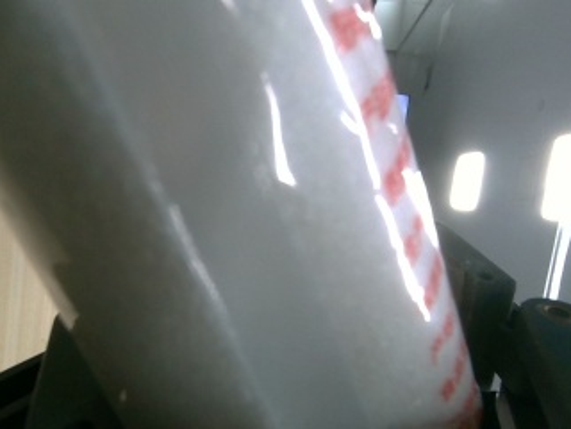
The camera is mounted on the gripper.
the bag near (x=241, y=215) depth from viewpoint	0.049 m.
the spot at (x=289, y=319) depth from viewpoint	0.054 m.
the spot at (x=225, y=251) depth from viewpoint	0.049 m.
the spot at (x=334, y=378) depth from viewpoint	0.058 m.
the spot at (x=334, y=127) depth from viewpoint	0.050 m.
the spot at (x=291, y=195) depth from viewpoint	0.050 m.
